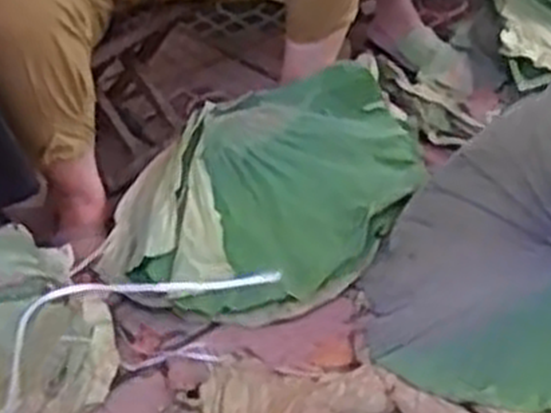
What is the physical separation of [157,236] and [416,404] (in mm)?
471

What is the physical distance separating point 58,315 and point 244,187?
0.367 metres

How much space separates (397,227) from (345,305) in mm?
159

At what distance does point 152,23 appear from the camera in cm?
165.7

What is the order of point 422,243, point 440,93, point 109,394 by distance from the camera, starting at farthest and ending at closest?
point 440,93
point 422,243
point 109,394

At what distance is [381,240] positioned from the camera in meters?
1.516

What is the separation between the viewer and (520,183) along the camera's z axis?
1.444 meters

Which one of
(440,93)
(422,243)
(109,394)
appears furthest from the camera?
(440,93)

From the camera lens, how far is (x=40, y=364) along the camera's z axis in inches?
51.31

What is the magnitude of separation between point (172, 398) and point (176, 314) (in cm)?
14.6

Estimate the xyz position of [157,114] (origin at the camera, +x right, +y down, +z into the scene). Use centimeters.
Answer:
(-22.1, -16.9, 189.9)

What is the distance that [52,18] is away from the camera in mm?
1309

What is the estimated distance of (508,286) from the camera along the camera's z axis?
1.348 meters

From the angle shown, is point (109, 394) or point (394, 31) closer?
point (109, 394)

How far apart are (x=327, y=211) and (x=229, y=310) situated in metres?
0.256

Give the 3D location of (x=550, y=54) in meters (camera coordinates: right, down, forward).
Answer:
(0.491, -0.269, 1.844)

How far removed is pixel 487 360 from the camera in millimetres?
1213

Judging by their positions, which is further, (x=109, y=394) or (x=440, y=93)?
(x=440, y=93)

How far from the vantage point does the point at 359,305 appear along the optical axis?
144.2cm

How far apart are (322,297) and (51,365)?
0.393 metres

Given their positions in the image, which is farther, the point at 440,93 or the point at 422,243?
the point at 440,93

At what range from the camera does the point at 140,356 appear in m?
1.370

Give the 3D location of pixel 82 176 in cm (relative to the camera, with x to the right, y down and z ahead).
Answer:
(-28.0, -4.2, 146.4)
